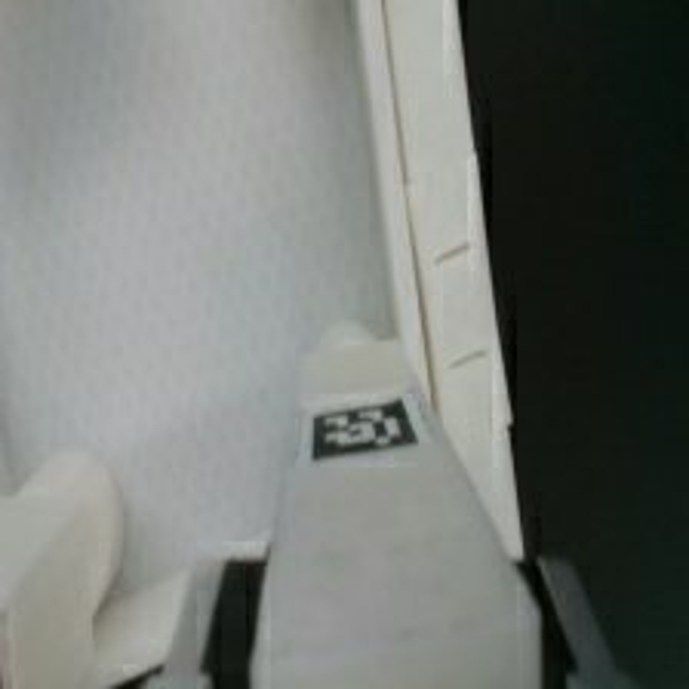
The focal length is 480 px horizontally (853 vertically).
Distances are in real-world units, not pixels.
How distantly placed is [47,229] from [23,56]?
33 millimetres

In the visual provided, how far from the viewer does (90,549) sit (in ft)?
0.507

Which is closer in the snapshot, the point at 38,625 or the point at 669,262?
the point at 38,625

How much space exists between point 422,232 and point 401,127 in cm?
1.9

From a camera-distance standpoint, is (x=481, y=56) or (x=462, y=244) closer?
(x=462, y=244)

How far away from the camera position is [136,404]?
0.579 ft

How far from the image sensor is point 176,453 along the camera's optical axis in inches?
7.03

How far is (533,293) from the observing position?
18.0cm

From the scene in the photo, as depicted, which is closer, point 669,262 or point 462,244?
point 462,244

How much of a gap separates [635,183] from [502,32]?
0.058m

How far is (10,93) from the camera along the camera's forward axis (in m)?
0.165

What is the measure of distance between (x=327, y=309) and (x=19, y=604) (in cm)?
10.1

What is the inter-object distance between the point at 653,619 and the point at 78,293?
0.230 meters

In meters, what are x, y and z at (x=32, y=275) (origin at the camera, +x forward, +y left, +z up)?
(0.171, 0.111, 0.013)

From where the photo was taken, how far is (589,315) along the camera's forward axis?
181 millimetres

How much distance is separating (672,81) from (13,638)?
22.4 centimetres

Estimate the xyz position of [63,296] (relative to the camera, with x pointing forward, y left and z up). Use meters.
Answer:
(0.172, 0.101, 0.008)

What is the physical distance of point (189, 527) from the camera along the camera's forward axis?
0.182 m

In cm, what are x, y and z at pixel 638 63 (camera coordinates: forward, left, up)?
(17.3, -10.3, 5.5)

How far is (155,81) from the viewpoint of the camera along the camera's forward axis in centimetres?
16.6

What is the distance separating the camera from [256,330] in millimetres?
175
